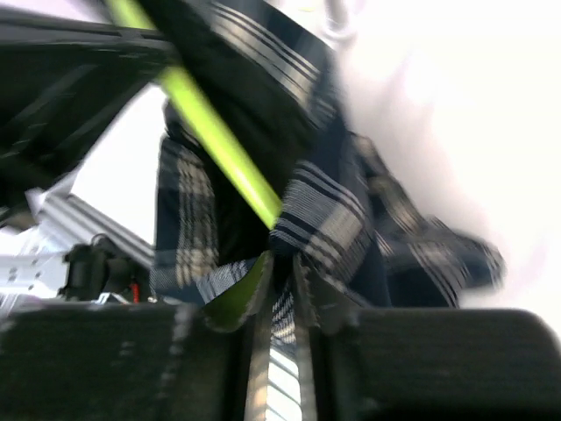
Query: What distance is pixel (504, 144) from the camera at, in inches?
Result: I'd estimate 18.1in.
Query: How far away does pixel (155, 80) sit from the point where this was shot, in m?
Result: Approximately 0.164m.
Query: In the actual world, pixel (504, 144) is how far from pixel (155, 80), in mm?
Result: Around 467mm, point to point.
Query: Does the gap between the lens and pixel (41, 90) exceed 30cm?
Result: no
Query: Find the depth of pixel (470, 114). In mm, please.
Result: The depth is 482mm.
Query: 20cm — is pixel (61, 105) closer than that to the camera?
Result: yes
